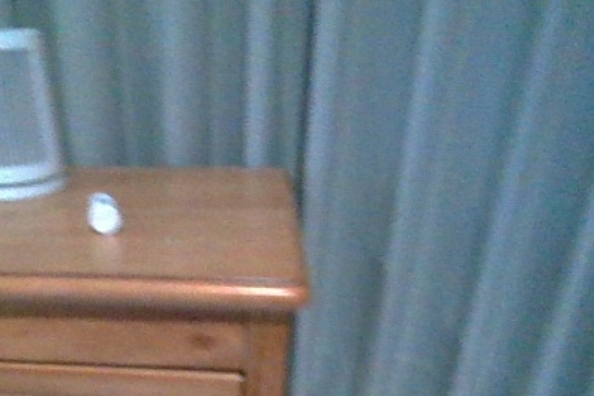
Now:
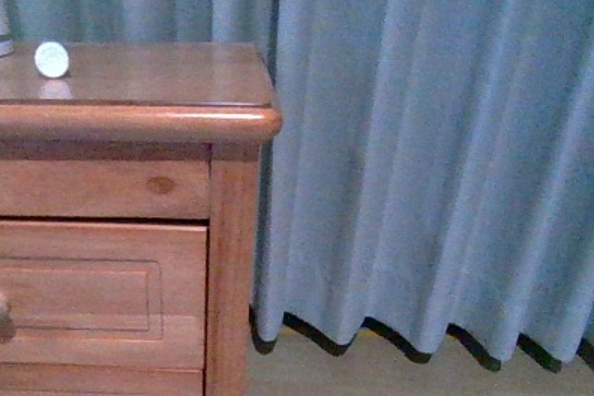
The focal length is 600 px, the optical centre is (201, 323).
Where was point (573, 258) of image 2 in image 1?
[593, 355]
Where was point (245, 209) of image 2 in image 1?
[276, 362]
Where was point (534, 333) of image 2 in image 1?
out of view
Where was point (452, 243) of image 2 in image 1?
[473, 341]
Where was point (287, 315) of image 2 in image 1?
out of view
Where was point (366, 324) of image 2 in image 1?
out of view
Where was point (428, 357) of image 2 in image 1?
out of view
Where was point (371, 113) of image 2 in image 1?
[393, 226]
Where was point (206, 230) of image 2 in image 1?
[241, 379]
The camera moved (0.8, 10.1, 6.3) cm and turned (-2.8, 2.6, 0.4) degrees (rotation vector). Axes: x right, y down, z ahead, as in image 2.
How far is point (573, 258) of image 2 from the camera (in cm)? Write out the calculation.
Same point in image 1: (593, 355)
Lens distortion: small
With the camera's turn undone = (593, 355) rotated by (2.8, -2.6, -0.4) degrees = (555, 323)
Disparity in y = 323 - 258 = 65 px
Pixels from centre = 323 - 323 = 0 px
Depth = (focal length * move down - pixels from centre * move ahead) / disparity = (600 * 10.1 - 0 * 6.3) / 65 = (6060 - 0) / 65 = 6060 / 65 = 93.2 cm
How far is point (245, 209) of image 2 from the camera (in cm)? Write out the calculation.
Same point in image 1: (276, 362)
Lens distortion: small
With the camera's turn undone = (276, 362) rotated by (2.8, -2.6, -0.4) degrees = (249, 332)
Disparity in y = 332 - 209 = 123 px
Pixels from centre = 332 - 323 = 9 px
Depth = (focal length * move down - pixels from centre * move ahead) / disparity = (600 * 10.1 - 9 * 6.3) / 123 = (6060 - 56.7) / 123 = 6003.3 / 123 = 48.8 cm
